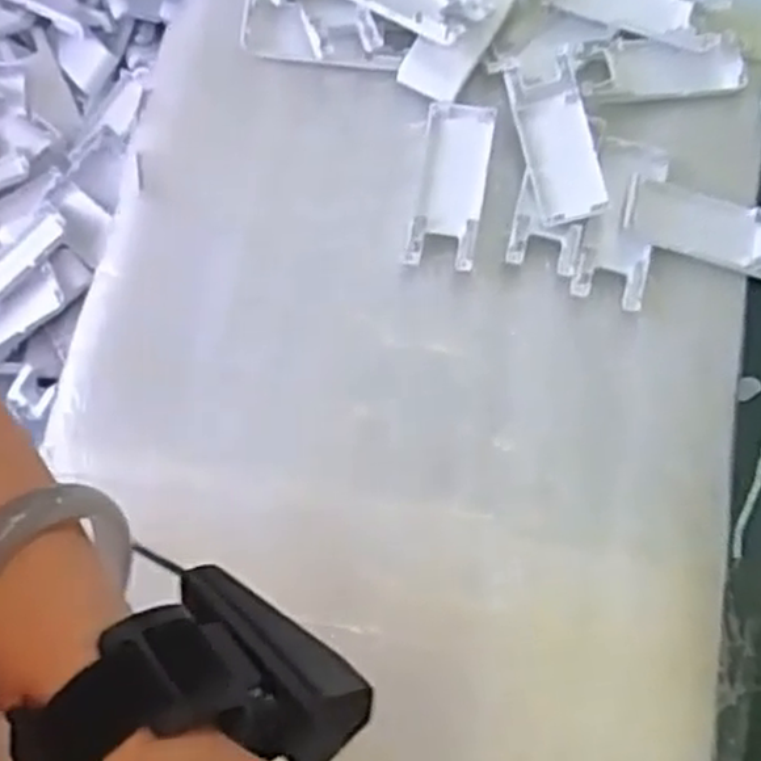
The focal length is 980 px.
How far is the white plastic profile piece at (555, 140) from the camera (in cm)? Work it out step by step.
Opposite edges: (516, 67), (556, 225)
Real size ≈ 9.5 cm
Apparent size = √((556 - 516)² + (225 - 67)²) = 163 px
Distance = focal length · real size / apparent size = 980 · 9.5 / 163 = 57.1 cm
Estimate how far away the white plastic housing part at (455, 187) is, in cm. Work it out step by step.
Opposite edges: (482, 107), (455, 271)
Real size ≈ 9.6 cm
Apparent size = √((482 - 455)² + (271 - 107)²) = 166 px
Distance = focal length · real size / apparent size = 980 · 9.6 / 166 = 56.7 cm
